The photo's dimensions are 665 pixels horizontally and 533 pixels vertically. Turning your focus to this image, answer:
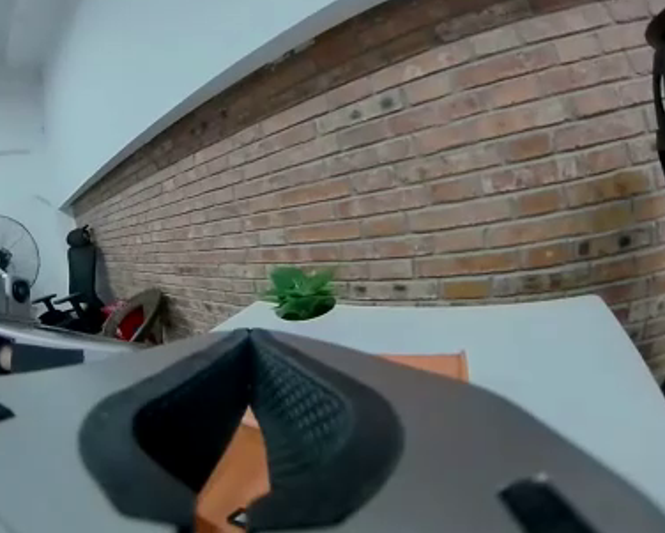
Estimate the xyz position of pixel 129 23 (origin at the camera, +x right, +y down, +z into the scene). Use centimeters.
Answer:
(-84.4, -106.0, 63.1)

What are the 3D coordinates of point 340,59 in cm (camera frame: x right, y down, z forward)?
(5.4, -53.6, 58.8)

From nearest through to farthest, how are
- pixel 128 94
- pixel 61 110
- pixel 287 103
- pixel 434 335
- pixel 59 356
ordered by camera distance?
1. pixel 59 356
2. pixel 434 335
3. pixel 287 103
4. pixel 128 94
5. pixel 61 110

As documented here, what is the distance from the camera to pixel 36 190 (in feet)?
5.195

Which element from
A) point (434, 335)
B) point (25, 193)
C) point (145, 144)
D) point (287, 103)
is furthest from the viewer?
point (25, 193)

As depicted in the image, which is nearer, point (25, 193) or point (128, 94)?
point (128, 94)

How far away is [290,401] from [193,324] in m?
1.420

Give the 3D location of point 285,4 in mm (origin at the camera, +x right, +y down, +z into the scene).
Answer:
(-69, -625, 451)

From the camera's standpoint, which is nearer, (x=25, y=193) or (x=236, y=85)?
(x=236, y=85)

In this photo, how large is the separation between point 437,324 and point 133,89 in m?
1.353

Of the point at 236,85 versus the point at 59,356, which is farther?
the point at 236,85

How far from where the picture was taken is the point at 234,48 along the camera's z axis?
1.779 ft

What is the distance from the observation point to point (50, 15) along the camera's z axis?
2.562ft

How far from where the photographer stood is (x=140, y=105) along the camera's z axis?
0.766m

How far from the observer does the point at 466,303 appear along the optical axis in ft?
2.327

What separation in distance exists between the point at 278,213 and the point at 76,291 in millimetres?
2165

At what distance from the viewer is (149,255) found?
4.316 ft

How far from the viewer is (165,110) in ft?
2.360

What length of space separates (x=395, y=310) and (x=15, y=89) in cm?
392.3

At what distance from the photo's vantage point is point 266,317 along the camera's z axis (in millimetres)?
696

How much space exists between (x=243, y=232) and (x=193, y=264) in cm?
38.9

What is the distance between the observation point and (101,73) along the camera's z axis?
81.9 cm

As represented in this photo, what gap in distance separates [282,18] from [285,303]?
2.154 feet
